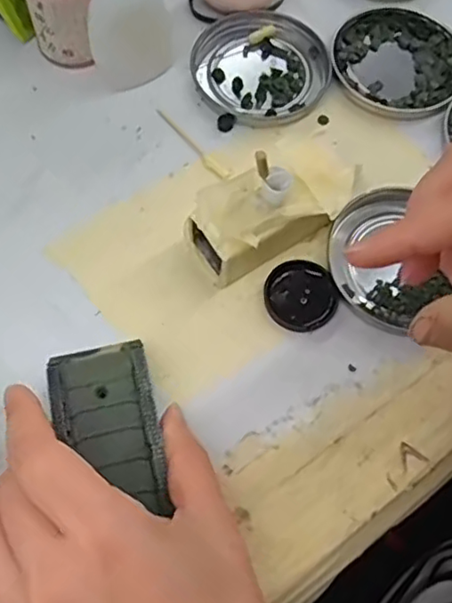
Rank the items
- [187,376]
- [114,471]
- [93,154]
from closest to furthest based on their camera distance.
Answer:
1. [114,471]
2. [187,376]
3. [93,154]

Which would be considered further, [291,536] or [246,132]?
[246,132]

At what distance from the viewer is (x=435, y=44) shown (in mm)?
371

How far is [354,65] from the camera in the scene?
36.9 cm

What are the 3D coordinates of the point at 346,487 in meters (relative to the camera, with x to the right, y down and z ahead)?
(0.053, 0.082, 0.278)

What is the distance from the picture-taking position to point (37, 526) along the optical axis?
206mm

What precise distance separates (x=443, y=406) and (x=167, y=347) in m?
0.131

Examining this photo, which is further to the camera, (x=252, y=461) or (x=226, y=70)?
(x=226, y=70)

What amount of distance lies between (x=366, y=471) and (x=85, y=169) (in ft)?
0.684

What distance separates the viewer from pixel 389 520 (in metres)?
0.277

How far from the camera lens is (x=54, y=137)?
0.340 metres

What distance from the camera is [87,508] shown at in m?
0.198

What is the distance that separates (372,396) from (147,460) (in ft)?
0.355

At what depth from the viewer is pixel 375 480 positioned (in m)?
0.280

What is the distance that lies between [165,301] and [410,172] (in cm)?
15.7

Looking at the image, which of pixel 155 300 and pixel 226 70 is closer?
pixel 155 300

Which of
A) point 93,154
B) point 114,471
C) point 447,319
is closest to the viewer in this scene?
point 447,319

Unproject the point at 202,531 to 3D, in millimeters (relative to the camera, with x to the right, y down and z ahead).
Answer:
(-8, 80, 221)

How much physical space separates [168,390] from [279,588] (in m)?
0.095

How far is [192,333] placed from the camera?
11.83 inches

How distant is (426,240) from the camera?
20.0 cm

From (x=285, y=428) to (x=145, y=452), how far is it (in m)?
0.065

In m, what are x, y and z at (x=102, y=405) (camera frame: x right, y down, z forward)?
(-0.054, 0.045, 0.271)
